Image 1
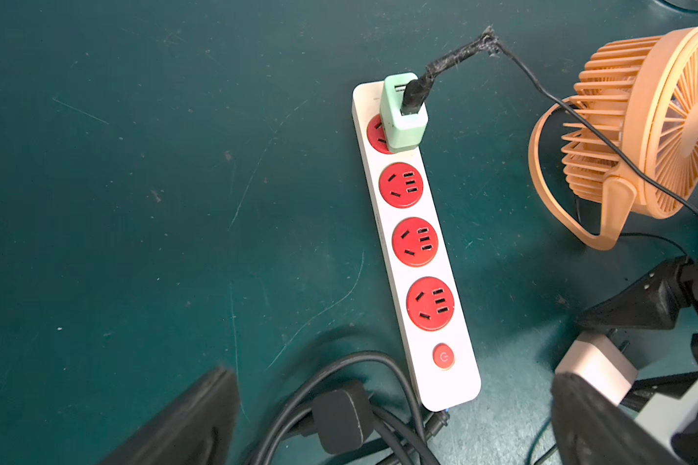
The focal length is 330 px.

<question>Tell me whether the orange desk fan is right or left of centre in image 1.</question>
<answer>right</answer>
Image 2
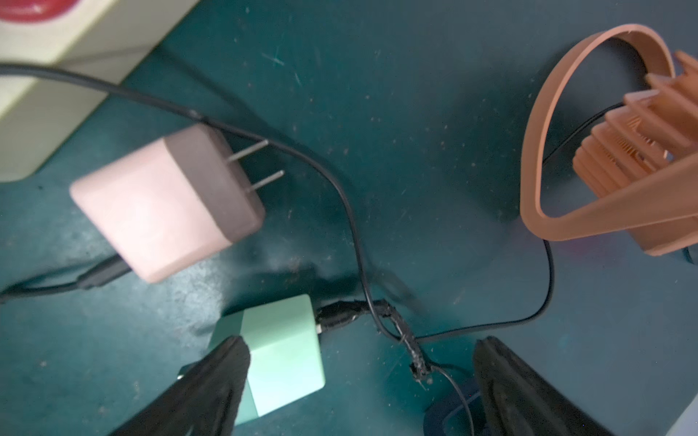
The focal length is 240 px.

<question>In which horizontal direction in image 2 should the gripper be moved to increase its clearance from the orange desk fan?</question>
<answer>left</answer>
